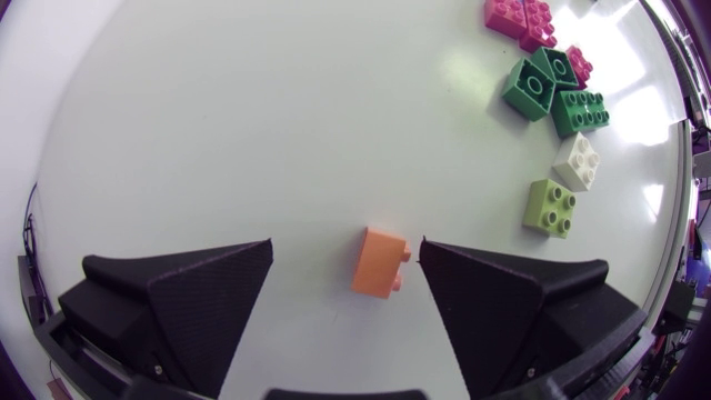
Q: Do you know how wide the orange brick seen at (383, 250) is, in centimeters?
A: Maybe 1.9 cm.
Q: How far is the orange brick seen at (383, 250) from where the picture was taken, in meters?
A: Approximately 0.114 m.
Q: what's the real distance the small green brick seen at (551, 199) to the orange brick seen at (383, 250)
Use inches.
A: Around 4.4 in, point to point.
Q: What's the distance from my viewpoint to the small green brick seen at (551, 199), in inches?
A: The small green brick seen at (551, 199) sits about 4.6 in away.
